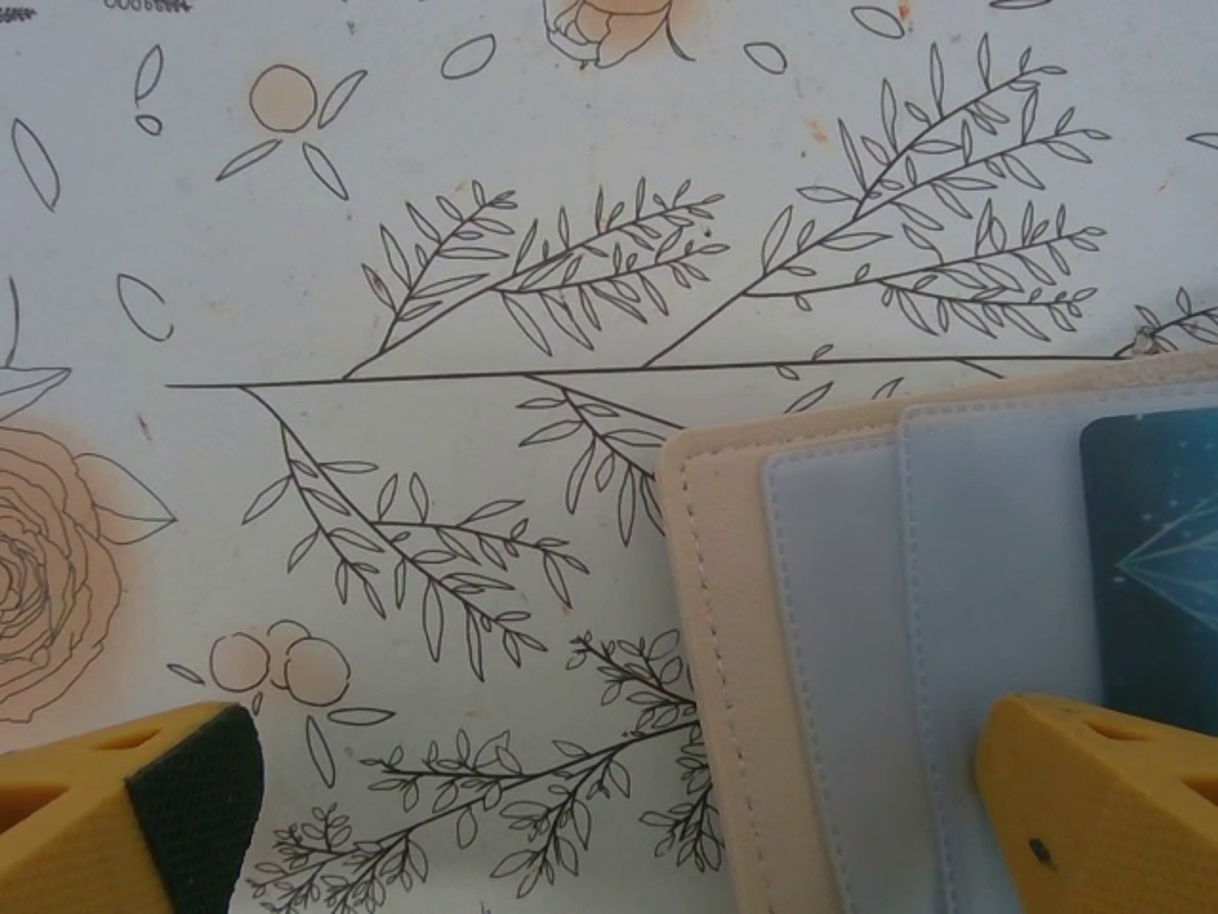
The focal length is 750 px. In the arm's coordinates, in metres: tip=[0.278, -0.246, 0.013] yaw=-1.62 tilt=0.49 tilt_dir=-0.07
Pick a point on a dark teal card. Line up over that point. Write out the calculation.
Dark teal card: pixel (1154, 572)
Going straight down, the gripper lands at: (615, 721)
Offset right in the image ≈ 0.068 m
Offset up in the image ≈ 0.019 m
Image right, in the arm's axes = (cos(yaw), sin(yaw)) = (cos(-1.62), sin(-1.62)) = (-0.049, -0.999)
Image up, in the arm's axes = (-sin(yaw), cos(yaw)) = (0.999, -0.049)
Move = offset right × image right + offset up × image up = 0.068 × (-0.049, -0.999) + 0.019 × (0.999, -0.049) = (0.016, -0.069) m
New position = tip + move = (0.278, -0.246) + (0.016, -0.069) = (0.294, -0.315) m
Distance to move = √(0.016² + (-0.069)²) = 0.071 m
Lined up to begin with (within 0.02 m)? 0.071 ≥ 0.02, so no
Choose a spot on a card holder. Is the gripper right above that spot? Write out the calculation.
Card holder: pixel (838, 629)
Going straight down, the gripper lands at: (615, 721)
Offset right in the image ≈ 0.029 m
Offset up in the image ≈ 0.012 m
Image right, in the arm's axes = (cos(yaw), sin(yaw)) = (cos(-1.62), sin(-1.62)) = (-0.049, -0.999)
Image up, in the arm's axes = (-sin(yaw), cos(yaw)) = (0.999, -0.049)
Move = offset right × image right + offset up × image up = 0.029 × (-0.049, -0.999) + 0.012 × (0.999, -0.049) = (0.011, -0.030) m
New position = tip + move = (0.278, -0.246) + (0.011, -0.030) = (0.289, -0.276) m
Distance to move = √(0.011² + (-0.030)²) = 0.032 m
Lined up (within 0.02 m)? 0.032 ≥ 0.02, so no
